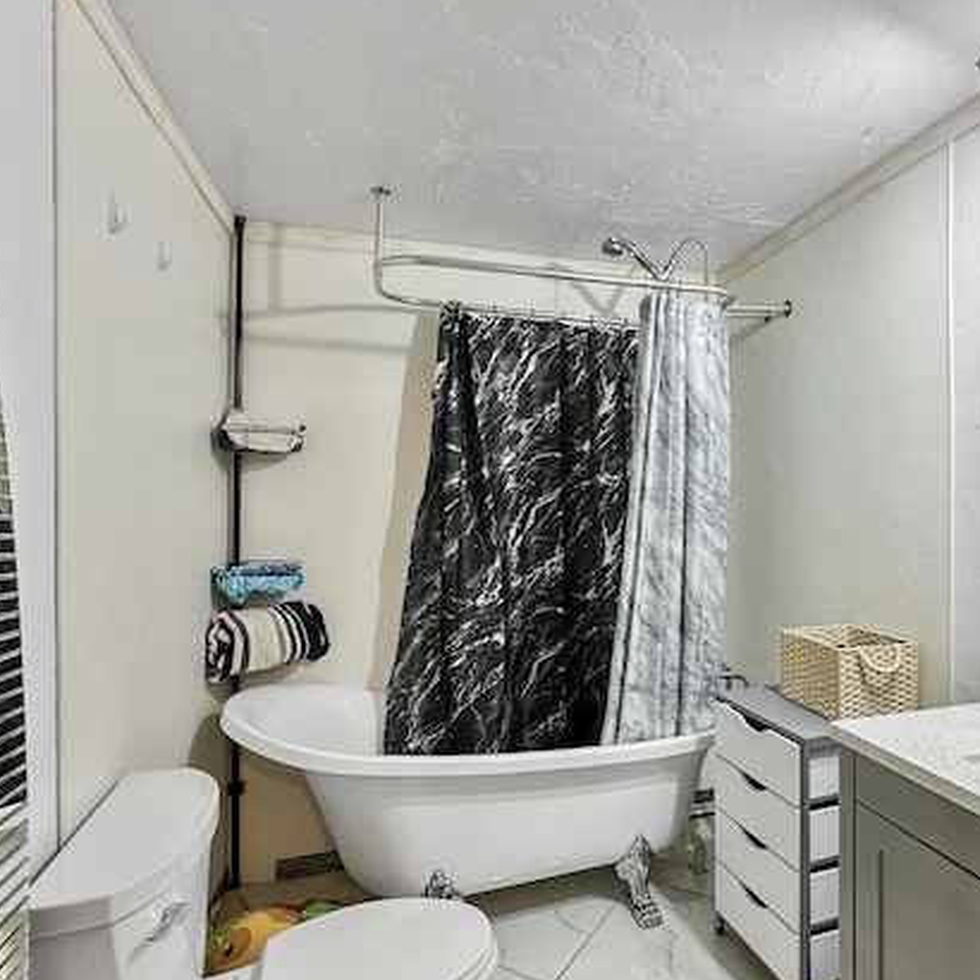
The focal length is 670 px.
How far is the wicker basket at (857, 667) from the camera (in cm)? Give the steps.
Endpoints: (779, 672), (919, 672)
Real size ~ 37.0 cm
Size in pixels = 919 - 779 = 140 px
Distance = focal length * real size / size in pixels = 670 * 37.0 / 140 = 177.1 cm
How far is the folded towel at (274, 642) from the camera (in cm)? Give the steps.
Endpoints: (203, 650), (326, 625)
Real size ~ 39.8 cm
Size in pixels = sqrt((326 - 203)**2 + (650 - 625)**2) = 126 px
Distance = focal length * real size / size in pixels = 670 * 39.8 / 126 = 211.6 cm
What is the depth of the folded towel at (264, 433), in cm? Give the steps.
Endpoints: (217, 426), (302, 448)
Real size ~ 28.6 cm
Size in pixels = sqrt((302 - 217)**2 + (448 - 426)**2) = 88 px
Distance = focal length * real size / size in pixels = 670 * 28.6 / 88 = 217.8 cm
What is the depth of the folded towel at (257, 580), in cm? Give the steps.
Endpoints: (212, 589), (304, 574)
Real size ~ 30.6 cm
Size in pixels = sqrt((304 - 212)**2 + (589 - 574)**2) = 93 px
Distance = focal length * real size / size in pixels = 670 * 30.6 / 93 = 220.5 cm
